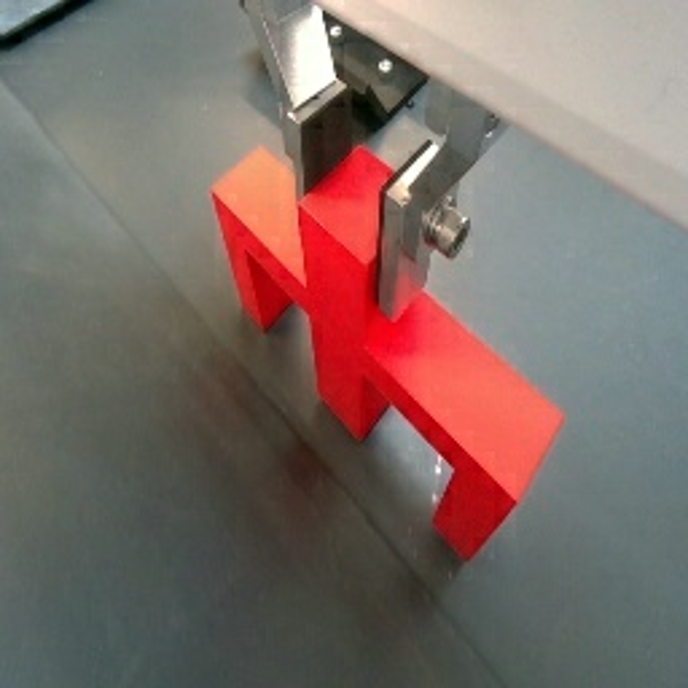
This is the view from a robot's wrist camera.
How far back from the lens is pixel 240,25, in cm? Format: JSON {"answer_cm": 35.5}
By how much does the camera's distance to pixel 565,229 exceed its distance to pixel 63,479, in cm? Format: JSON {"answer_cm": 14.4}
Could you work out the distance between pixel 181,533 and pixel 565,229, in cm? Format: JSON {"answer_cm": 26.0}
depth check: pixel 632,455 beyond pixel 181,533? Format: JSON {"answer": true}
